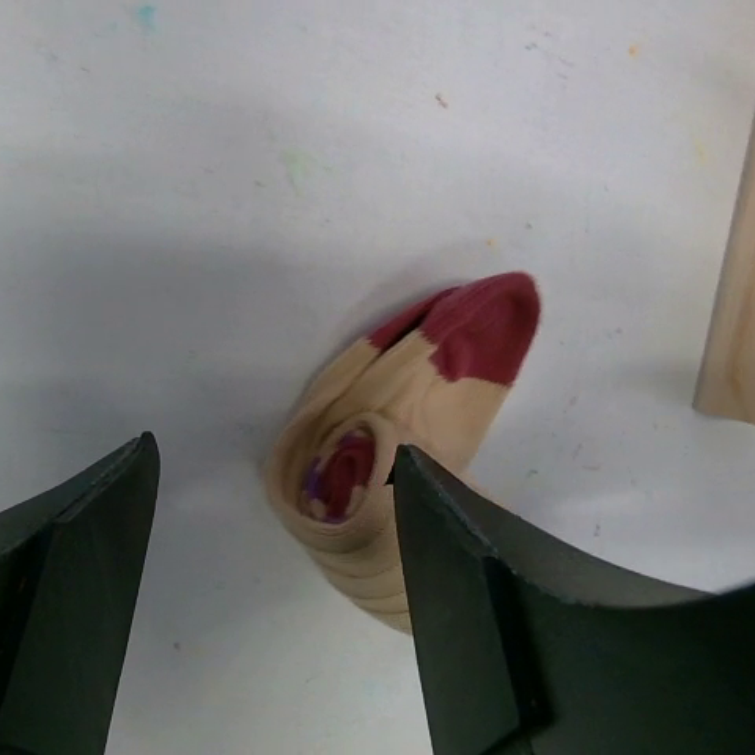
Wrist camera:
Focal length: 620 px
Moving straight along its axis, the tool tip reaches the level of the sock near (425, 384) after 51 mm.
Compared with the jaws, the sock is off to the right.
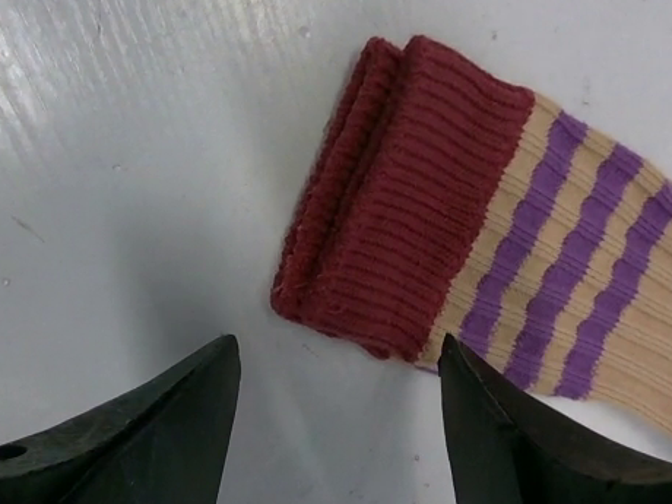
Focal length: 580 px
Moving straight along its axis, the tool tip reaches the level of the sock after 29 mm.
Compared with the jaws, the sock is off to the right.
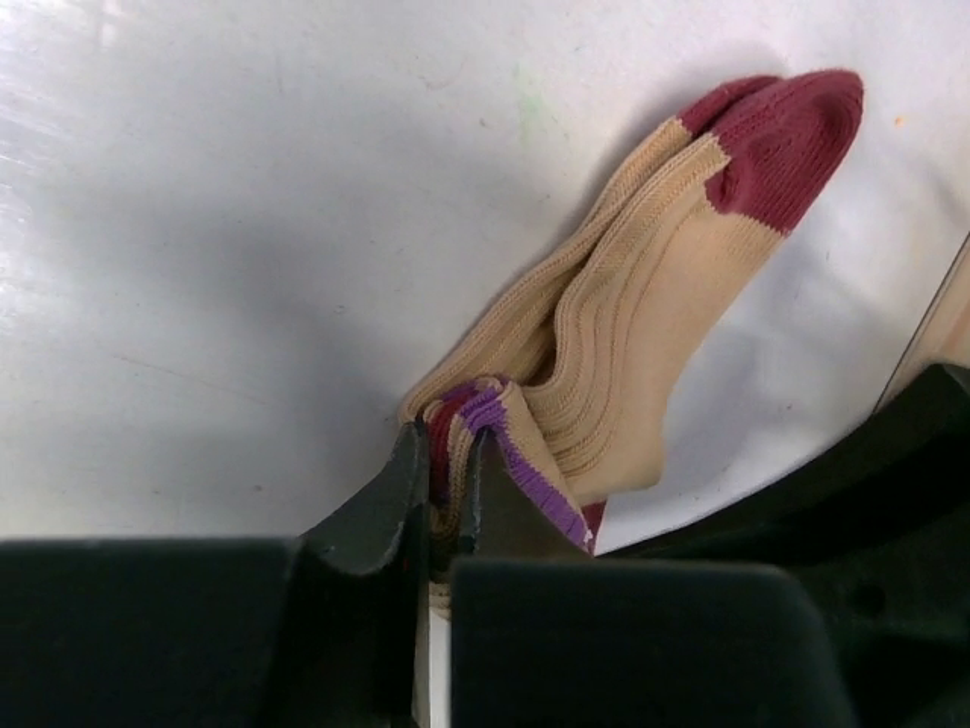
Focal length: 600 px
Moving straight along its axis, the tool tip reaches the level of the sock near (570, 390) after 25 mm.
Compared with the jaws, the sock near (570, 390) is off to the right.
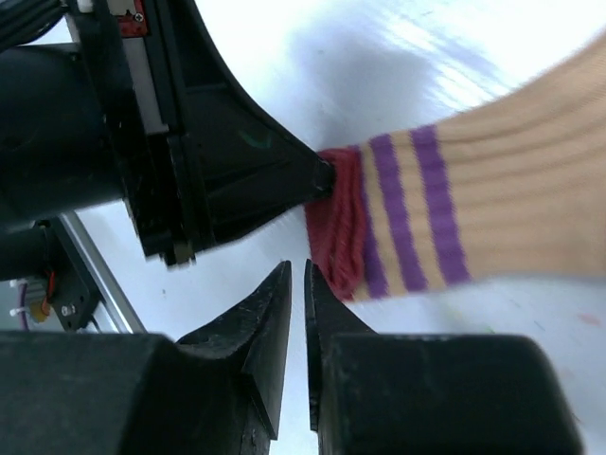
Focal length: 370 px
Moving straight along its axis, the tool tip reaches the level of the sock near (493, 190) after 38 mm.
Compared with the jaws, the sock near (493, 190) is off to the right.
